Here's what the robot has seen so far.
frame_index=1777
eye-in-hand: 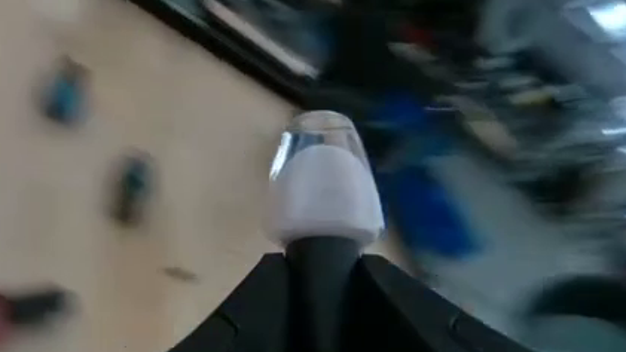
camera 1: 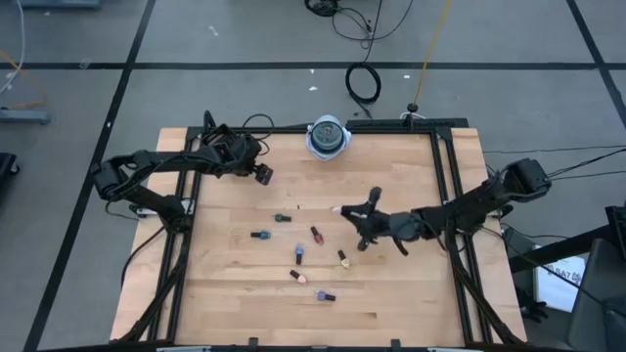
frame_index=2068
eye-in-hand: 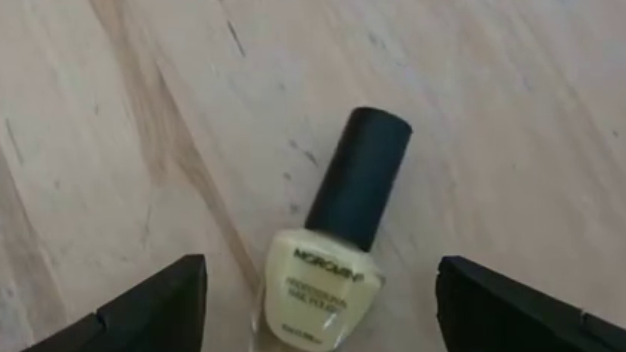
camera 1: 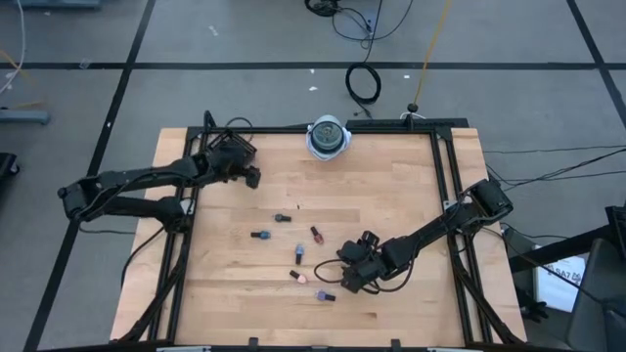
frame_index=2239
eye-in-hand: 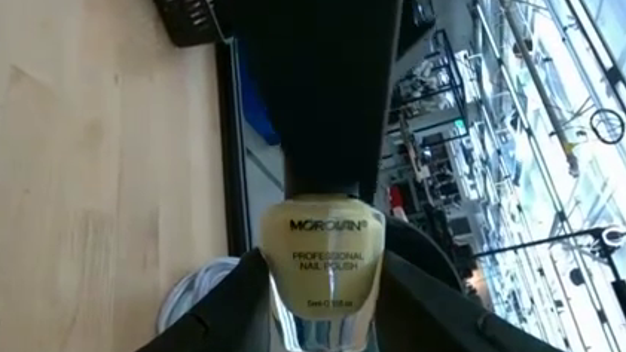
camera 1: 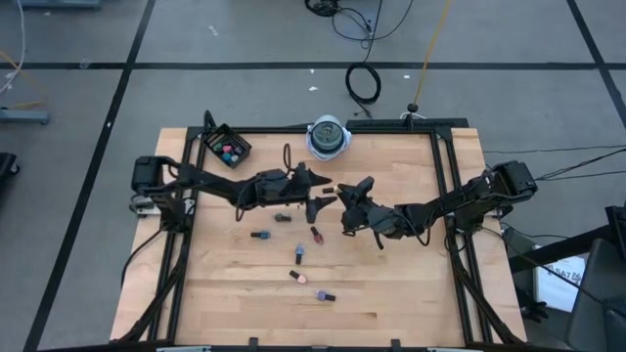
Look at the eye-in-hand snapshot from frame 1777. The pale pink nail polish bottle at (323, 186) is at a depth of 0.105 meters.
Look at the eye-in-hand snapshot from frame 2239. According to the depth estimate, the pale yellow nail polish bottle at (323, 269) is 0.096 meters from the camera.
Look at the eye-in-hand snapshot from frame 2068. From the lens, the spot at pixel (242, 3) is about 0.134 meters away.
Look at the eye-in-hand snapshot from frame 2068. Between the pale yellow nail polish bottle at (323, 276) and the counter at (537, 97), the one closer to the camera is the pale yellow nail polish bottle.
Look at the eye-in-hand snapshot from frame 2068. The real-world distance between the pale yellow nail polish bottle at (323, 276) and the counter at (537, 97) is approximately 0.076 meters.
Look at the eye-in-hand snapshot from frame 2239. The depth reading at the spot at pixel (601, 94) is 3.880 meters.
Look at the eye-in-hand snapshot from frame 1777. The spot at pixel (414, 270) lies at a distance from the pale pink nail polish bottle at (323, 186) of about 0.471 meters.
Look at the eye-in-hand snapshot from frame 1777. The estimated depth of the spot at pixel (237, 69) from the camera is 0.606 meters.
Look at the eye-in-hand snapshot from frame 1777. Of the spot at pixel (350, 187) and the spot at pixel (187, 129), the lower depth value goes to the spot at pixel (350, 187).
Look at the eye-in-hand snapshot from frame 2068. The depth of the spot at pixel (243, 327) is 0.116 meters.
